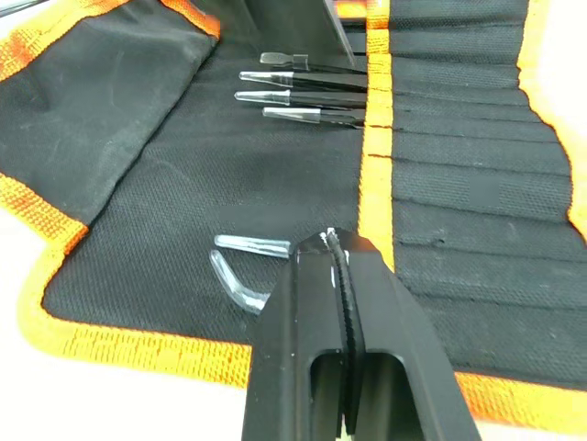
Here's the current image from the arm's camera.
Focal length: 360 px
please estimate depth for the surface at x=213, y=347

9 cm

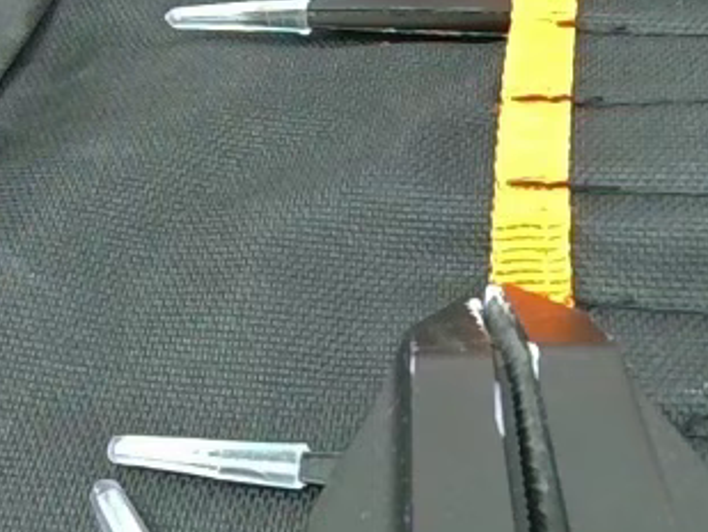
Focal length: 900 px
please estimate depth for the surface at x=285, y=329

11 cm

